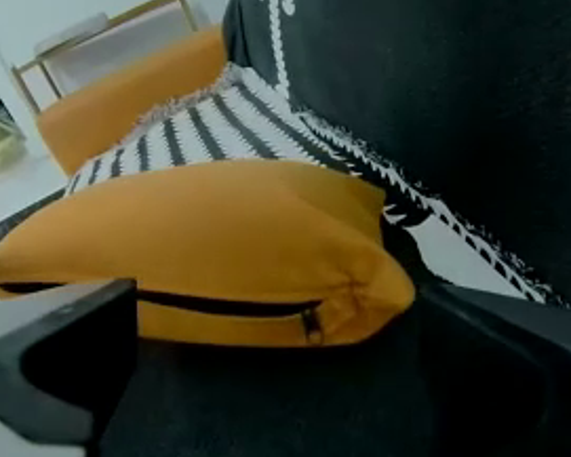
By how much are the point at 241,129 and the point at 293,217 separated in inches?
16.95

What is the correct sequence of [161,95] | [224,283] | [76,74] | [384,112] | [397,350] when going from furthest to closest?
[76,74] > [161,95] > [384,112] > [397,350] > [224,283]

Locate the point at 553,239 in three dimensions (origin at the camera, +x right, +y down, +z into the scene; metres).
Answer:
(0.189, 0.020, 0.196)

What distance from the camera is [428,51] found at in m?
0.225

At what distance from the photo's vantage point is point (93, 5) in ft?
3.261

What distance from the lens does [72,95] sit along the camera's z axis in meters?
0.690

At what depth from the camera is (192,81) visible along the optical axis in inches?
29.36

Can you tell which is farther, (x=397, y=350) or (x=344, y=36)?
(x=344, y=36)

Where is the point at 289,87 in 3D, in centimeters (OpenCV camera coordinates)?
(0.8, -24.3, 51.5)

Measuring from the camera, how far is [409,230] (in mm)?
302

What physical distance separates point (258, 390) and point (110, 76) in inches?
31.76

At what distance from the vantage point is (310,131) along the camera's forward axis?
0.482 m

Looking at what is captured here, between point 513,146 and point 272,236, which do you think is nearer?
point 272,236

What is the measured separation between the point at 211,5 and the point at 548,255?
4.144 ft

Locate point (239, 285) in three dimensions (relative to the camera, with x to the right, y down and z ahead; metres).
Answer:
(-0.021, 0.026, 0.149)

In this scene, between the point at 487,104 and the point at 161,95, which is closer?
the point at 487,104

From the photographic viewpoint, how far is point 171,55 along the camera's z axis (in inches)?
27.50

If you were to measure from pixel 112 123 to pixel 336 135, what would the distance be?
2.064 feet

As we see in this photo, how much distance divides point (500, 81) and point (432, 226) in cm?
14.9

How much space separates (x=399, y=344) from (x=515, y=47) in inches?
8.68

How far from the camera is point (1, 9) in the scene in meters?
0.855

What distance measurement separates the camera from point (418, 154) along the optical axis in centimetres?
29.5

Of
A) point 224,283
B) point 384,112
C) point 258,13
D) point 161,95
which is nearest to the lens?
point 224,283
